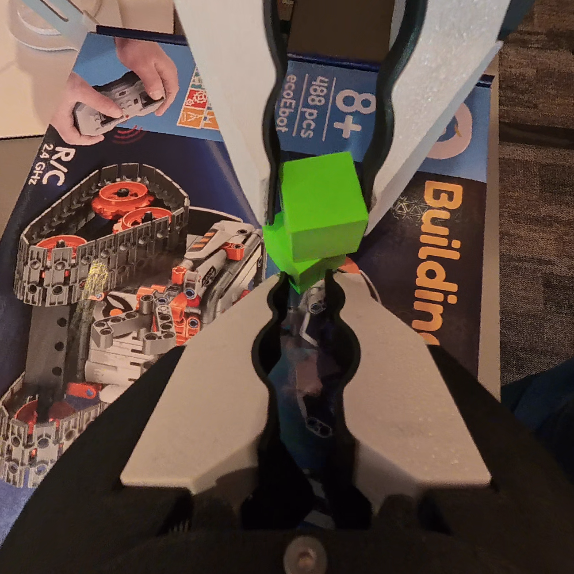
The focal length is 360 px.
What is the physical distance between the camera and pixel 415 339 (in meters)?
0.09

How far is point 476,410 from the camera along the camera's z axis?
0.07 metres

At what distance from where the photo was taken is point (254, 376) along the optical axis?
0.08m

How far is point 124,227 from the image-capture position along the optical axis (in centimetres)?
17.3

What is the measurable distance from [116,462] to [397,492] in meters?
0.05

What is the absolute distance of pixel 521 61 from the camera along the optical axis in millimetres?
1650

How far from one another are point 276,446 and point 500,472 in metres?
0.09

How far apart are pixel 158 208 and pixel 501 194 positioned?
160.1 cm

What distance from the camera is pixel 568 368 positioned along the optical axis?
31.0cm

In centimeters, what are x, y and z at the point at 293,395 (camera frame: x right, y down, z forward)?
(0.3, 4.5, 14.2)

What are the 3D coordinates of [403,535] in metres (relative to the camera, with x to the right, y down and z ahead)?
(0.017, 0.036, 0.048)

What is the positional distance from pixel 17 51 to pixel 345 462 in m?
0.38

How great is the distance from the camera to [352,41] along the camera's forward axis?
0.28m

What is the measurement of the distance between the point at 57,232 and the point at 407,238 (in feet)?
0.53

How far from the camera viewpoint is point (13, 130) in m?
0.27

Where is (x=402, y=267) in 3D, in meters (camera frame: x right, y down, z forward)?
(0.053, -0.008, 0.159)

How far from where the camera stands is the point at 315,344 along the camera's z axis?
0.489 feet
